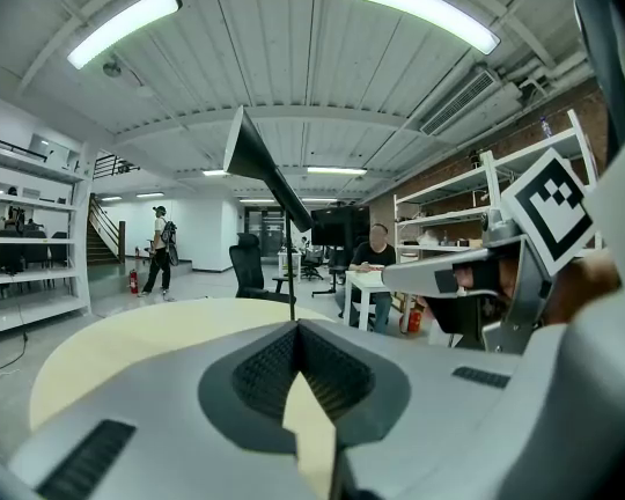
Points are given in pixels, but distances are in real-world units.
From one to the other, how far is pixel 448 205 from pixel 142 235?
8.302 metres

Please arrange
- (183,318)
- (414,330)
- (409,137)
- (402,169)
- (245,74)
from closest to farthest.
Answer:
(183,318) → (245,74) → (414,330) → (409,137) → (402,169)

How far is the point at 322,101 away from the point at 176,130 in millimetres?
2225

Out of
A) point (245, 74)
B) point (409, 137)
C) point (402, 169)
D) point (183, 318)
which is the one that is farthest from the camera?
point (402, 169)

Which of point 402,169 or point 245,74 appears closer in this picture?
point 245,74

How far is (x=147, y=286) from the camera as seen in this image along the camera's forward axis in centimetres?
263.1

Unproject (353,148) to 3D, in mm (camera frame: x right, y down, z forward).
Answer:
(887, -2089, 3278)

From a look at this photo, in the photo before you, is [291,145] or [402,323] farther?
[291,145]

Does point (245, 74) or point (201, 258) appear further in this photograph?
point (201, 258)

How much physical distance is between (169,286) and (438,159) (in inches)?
250.78

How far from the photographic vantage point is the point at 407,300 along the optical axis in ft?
6.653

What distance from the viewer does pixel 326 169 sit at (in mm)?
3430

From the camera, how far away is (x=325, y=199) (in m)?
5.217

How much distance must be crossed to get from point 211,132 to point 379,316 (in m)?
3.720

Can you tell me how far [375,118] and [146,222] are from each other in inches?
272.85

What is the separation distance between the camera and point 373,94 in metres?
1.740

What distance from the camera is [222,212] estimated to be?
16.222 ft

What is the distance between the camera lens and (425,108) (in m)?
1.856

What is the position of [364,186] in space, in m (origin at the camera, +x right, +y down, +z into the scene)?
(1.613, -1.926, 5.133)

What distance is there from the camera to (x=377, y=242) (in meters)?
1.903

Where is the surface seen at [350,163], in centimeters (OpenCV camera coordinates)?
(96.2, -212.4, 402.4)

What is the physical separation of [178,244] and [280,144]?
4550mm

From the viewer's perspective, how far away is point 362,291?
1.433 m
